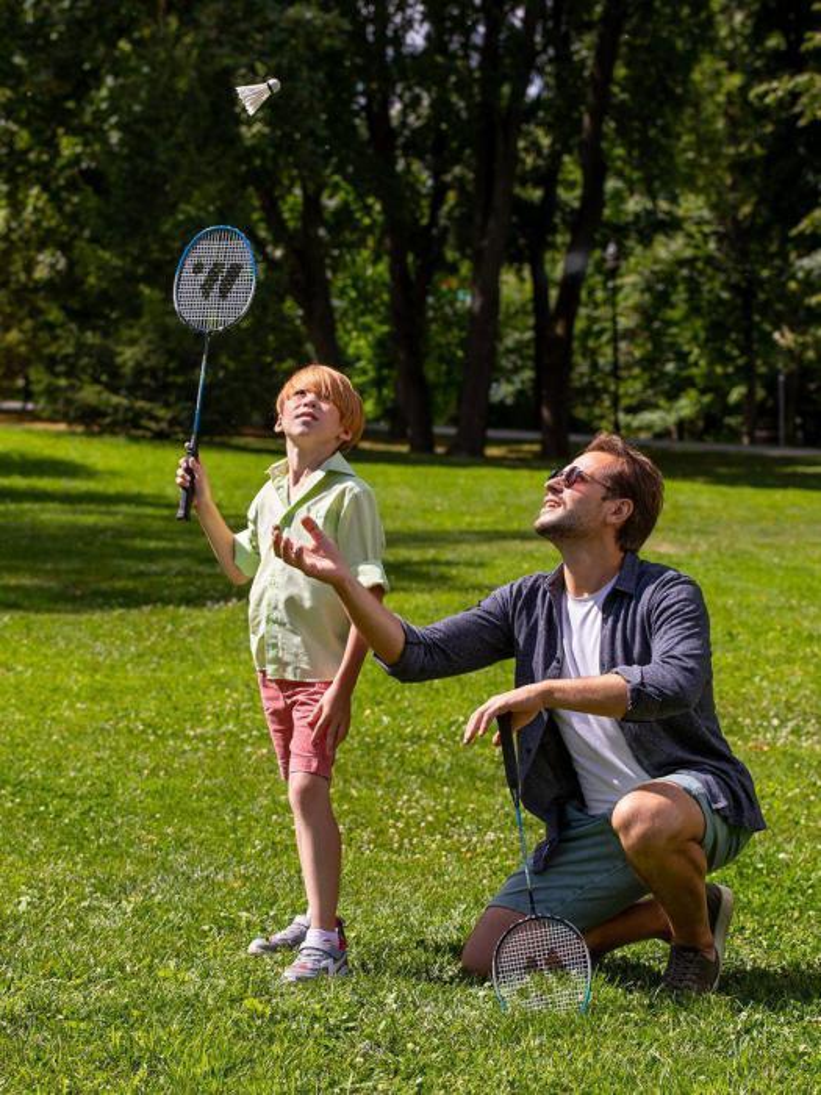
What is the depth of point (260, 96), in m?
6.270
